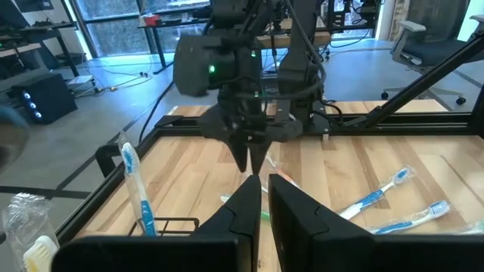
<question>tcp to the blue-bristled toothbrush at <128, 152> along the approach axis, how far
Round it.</question>
<answer>12 cm.</answer>
<question>In order to align with the blue-bristled toothbrush at <128, 152>, should the arm translate left or right?</question>
<answer>Left.</answer>
